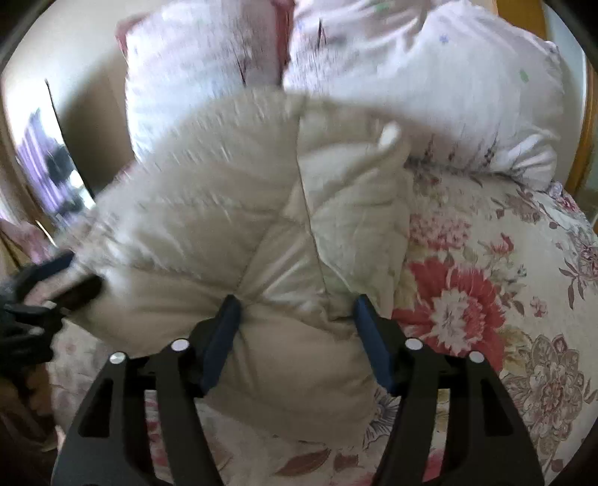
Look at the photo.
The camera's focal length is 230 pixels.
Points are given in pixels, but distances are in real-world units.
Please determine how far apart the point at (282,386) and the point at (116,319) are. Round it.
Roughly 10 centimeters
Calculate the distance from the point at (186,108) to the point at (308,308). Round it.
Roughly 41 centimeters
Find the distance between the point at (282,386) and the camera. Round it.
Roughly 8 centimeters
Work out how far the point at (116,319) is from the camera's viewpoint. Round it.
Roughly 10 centimeters
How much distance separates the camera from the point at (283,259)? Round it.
Roughly 11 centimeters
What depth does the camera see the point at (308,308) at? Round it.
Roughly 10 centimeters
